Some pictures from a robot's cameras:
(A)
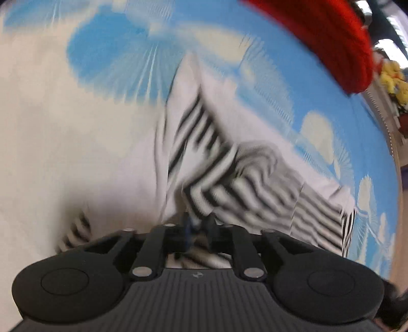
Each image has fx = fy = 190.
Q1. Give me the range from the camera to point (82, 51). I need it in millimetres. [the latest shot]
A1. 187

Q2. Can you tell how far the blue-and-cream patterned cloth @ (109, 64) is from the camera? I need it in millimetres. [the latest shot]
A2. 200

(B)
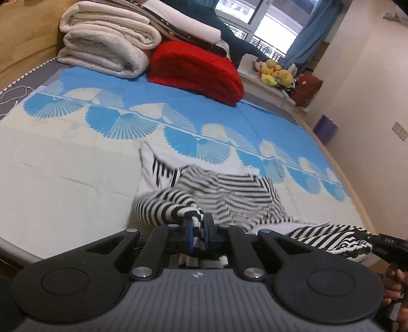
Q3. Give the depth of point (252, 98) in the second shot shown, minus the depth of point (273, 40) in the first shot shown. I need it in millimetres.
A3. 1069

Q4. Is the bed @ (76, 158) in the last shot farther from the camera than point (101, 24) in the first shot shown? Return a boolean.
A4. True

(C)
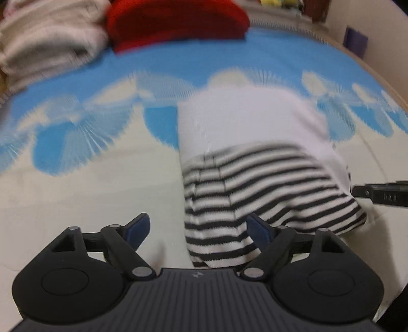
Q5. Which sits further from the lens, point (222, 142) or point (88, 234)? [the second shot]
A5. point (222, 142)

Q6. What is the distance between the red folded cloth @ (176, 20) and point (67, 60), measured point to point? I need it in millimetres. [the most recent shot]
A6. 467

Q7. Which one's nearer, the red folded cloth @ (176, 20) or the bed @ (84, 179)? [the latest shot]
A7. bed

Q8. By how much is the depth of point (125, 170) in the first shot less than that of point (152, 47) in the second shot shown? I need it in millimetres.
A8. 666

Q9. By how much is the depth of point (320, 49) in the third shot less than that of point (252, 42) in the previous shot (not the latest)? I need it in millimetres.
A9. 1212

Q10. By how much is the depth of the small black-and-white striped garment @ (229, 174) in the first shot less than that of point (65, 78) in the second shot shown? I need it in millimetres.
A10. 429

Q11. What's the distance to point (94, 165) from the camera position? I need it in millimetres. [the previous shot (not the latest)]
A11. 445

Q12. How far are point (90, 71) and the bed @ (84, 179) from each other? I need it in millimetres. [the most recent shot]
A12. 473

